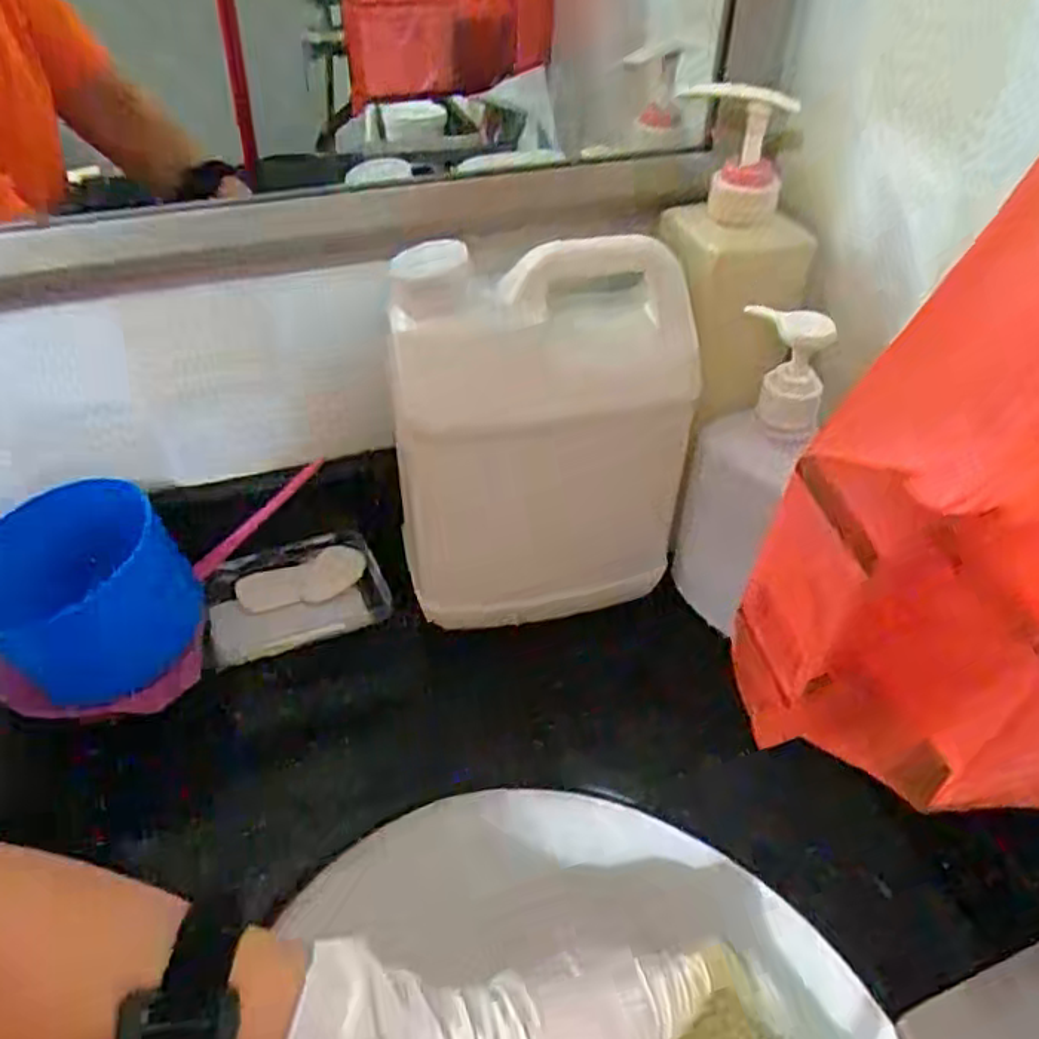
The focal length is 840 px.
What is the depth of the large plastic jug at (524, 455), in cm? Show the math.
Edges: (541, 244), (541, 622)
Real span ~ 20.6 cm
Span in the image = 622 - 244 = 378 px
Distance from the camera = focal length * real span / span in the image = 840 * 20.6 / 378 = 45.8 cm
